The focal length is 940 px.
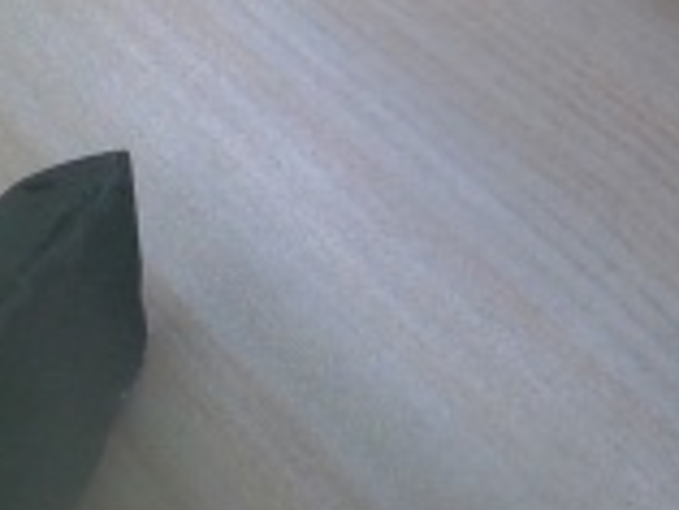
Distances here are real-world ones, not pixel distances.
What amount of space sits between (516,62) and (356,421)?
0.05 m

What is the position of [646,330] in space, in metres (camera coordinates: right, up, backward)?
(0.035, -0.009, -0.106)

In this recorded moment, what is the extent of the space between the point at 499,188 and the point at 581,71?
0.069 feet

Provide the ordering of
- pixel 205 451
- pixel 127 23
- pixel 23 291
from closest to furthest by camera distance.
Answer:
1. pixel 23 291
2. pixel 205 451
3. pixel 127 23

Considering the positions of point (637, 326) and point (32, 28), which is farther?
point (32, 28)

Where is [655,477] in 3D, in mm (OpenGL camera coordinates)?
(33, -23, -100)

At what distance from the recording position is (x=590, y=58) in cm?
12.2

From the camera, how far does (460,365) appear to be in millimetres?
106

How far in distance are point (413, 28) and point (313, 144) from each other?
0.02 m

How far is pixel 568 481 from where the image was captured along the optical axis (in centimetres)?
10.0

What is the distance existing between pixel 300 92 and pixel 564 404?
2.01 inches

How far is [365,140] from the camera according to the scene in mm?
119

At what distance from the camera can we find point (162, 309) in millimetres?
111

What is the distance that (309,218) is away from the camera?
0.12 m

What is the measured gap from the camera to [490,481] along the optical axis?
10.1 centimetres

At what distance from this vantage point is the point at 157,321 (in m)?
0.11

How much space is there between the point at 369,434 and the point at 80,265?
0.04m

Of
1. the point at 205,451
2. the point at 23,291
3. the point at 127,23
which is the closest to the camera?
the point at 23,291

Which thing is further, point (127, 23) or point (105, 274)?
point (127, 23)

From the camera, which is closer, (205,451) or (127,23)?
(205,451)

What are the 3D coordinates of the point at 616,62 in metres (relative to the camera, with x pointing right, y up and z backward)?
(0.037, 0.026, -0.121)

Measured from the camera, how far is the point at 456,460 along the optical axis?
0.10 m
